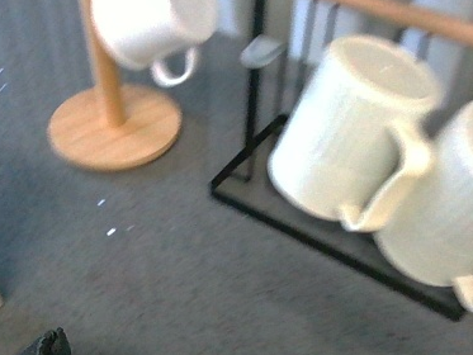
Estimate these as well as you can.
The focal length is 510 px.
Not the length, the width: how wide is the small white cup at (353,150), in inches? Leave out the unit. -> 3.6
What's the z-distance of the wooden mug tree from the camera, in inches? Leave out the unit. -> 19.7
